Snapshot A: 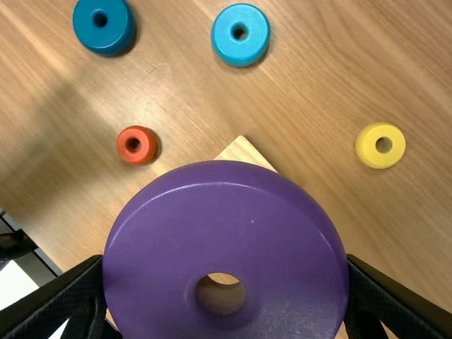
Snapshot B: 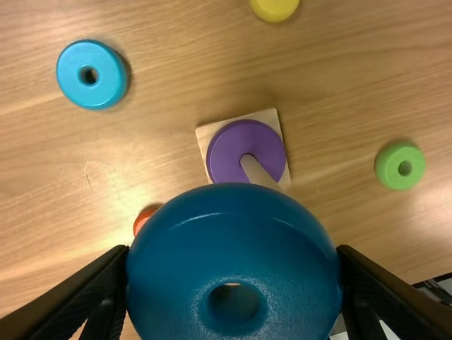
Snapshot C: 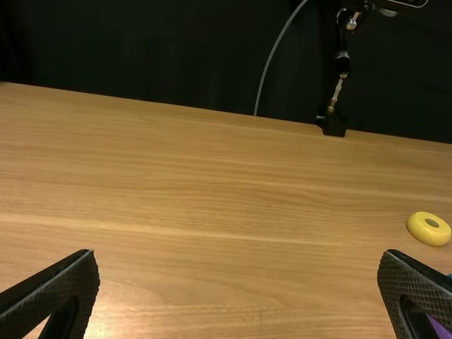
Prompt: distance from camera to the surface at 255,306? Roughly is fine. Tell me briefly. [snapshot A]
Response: 79 mm, roughly.

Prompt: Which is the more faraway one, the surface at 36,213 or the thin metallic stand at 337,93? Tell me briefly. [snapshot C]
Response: The thin metallic stand at 337,93 is deeper.

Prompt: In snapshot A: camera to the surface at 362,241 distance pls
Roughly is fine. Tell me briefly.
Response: I'd estimate 309 mm.

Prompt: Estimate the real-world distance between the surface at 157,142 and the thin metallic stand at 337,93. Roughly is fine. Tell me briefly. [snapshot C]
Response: That's roughly 380 mm.

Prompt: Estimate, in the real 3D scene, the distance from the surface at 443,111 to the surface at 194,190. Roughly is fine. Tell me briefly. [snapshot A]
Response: I'd say 336 mm.

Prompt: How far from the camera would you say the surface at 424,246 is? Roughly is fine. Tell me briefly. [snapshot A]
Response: The depth is 304 mm.

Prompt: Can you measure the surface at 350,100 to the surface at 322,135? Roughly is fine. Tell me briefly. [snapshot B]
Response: Approximately 47 mm.

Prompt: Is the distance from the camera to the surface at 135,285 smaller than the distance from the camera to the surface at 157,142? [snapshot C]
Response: Yes

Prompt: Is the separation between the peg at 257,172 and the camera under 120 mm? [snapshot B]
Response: No

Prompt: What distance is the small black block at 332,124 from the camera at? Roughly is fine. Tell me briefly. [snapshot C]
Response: Its depth is about 585 mm.

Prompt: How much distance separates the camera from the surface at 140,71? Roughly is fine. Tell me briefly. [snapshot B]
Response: Roughly 272 mm.

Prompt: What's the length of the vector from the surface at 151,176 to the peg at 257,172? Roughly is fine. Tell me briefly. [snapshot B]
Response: 129 mm

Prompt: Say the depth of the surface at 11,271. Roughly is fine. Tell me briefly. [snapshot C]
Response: Maybe 245 mm.

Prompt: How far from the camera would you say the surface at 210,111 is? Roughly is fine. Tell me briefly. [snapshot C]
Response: Somewhere near 599 mm.

